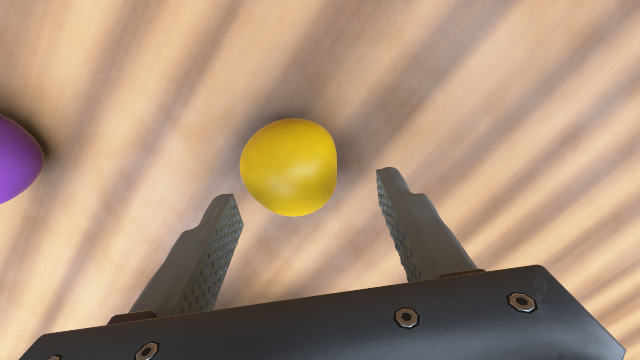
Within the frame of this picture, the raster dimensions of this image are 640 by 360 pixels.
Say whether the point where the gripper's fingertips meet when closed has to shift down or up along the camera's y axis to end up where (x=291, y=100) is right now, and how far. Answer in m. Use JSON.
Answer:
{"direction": "up", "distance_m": 0.050}

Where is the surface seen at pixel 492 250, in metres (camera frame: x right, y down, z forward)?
(0.115, 0.047, 0.200)

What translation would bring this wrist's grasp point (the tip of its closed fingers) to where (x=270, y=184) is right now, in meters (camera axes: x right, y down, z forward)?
(-0.014, -0.007, -0.027)

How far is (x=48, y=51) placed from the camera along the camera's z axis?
143 mm

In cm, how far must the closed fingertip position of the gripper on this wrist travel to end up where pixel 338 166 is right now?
3.1

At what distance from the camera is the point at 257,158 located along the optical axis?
128 millimetres

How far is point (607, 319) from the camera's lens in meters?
0.232

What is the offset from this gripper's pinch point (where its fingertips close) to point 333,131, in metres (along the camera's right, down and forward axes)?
(0.014, -0.035, 0.011)

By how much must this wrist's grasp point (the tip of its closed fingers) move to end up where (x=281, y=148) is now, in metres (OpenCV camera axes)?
(-0.009, -0.022, -0.028)

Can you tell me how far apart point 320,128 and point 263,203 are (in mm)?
43

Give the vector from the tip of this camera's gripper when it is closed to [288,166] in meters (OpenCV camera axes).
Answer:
(-0.006, -0.015, -0.030)

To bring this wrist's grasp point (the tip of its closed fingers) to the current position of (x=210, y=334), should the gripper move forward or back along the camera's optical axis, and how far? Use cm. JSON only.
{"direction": "back", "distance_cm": 9.2}

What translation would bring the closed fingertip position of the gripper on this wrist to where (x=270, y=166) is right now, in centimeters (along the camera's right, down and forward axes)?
(-1.4, -1.5, -2.8)

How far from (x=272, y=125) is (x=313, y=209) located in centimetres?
4.4

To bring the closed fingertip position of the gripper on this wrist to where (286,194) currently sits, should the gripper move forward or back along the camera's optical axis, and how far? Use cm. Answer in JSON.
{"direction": "back", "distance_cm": 2.5}

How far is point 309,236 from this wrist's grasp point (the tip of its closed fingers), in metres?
0.048

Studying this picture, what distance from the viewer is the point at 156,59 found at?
146 mm

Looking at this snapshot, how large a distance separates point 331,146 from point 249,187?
41 mm

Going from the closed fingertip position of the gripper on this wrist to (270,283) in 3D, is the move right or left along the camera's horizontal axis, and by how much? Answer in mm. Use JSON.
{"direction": "left", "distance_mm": 28}

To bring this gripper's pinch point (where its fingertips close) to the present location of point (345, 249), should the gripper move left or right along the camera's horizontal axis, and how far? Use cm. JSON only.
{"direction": "right", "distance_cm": 2.3}
